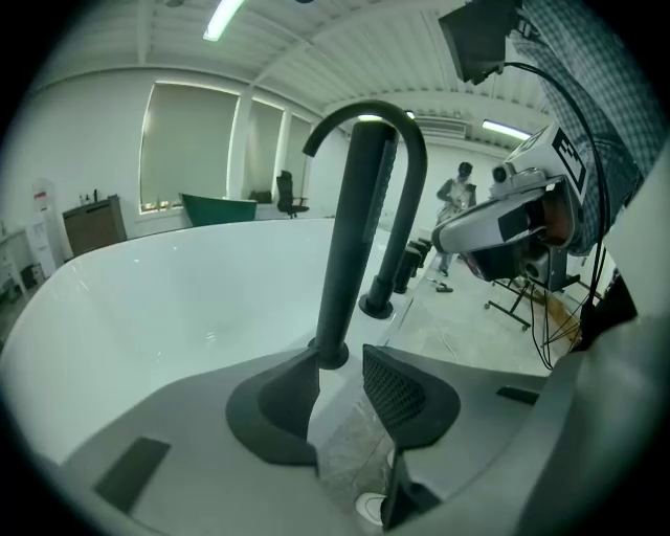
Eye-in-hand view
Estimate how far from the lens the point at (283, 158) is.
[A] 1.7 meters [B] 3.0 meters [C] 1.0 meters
[B] 3.0 meters
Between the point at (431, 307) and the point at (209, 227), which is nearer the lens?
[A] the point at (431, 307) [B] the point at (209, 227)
[B] the point at (209, 227)
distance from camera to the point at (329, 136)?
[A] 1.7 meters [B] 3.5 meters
[B] 3.5 meters
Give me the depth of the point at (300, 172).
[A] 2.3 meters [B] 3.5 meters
[B] 3.5 meters
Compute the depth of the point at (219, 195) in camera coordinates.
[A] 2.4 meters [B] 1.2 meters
[A] 2.4 meters
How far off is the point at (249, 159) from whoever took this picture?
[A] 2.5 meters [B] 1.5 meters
[A] 2.5 meters
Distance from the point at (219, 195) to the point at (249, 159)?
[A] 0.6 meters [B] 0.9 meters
[B] 0.9 meters
